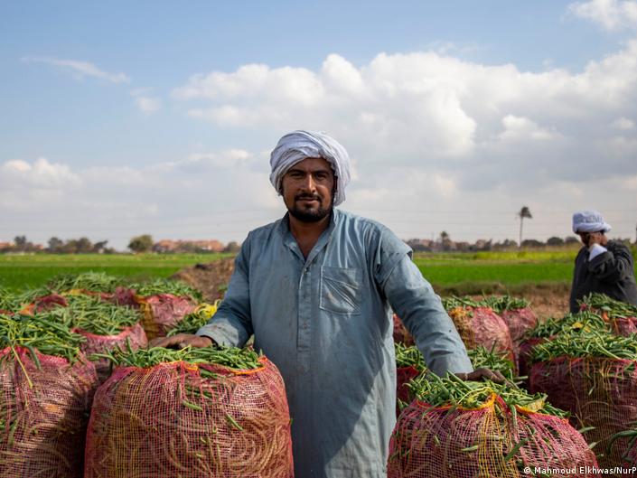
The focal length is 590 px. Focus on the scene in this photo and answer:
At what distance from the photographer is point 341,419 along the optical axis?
3.07m

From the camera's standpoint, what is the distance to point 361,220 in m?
3.32

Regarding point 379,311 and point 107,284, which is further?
point 107,284

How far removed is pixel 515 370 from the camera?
583 cm

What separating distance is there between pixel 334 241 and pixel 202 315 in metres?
2.73

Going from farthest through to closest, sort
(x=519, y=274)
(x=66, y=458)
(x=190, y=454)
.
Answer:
(x=519, y=274), (x=66, y=458), (x=190, y=454)

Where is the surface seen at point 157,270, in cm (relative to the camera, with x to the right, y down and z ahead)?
(-997, 196, 3615)

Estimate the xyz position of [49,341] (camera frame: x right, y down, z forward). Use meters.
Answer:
(-1.37, 0.52, 2.96)

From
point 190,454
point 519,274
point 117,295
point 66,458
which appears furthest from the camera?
point 519,274

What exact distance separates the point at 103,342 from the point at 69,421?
1.38 m

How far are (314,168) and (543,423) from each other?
171cm

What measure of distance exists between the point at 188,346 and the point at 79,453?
0.81 metres

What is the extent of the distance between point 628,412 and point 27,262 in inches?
2480

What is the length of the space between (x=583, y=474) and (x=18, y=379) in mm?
2481

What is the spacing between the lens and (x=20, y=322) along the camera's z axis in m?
3.06

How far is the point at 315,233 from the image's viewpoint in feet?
11.0

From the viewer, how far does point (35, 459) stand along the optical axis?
2703 millimetres

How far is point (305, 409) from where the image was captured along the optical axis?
311 centimetres

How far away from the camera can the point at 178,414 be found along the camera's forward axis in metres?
2.40

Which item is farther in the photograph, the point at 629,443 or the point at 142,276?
the point at 142,276

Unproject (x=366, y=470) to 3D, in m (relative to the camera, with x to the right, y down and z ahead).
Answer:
(0.25, 1.21, 3.08)

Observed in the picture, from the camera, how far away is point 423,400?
8.18 feet
